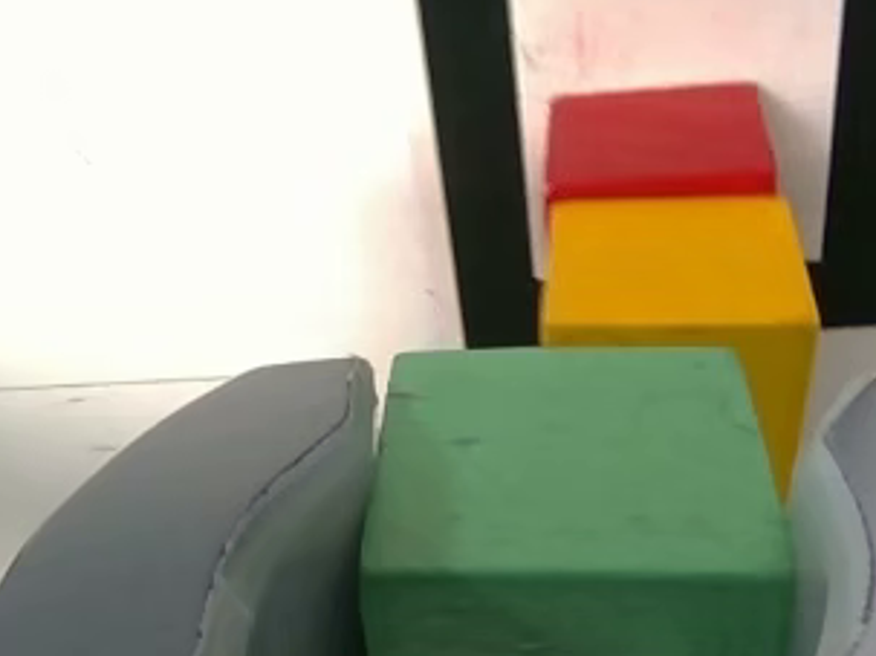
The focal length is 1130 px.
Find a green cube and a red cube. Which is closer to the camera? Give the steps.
Green cube: pixel (579, 579), depth ~ 9.9 cm
Red cube: pixel (657, 145), depth ~ 20.3 cm
Depths: 9.9 < 20.3
Closer: green cube
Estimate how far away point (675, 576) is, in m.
0.098
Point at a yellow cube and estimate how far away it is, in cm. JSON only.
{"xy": [680, 273], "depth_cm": 17.4}
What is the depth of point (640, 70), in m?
0.221
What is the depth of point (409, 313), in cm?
26.4
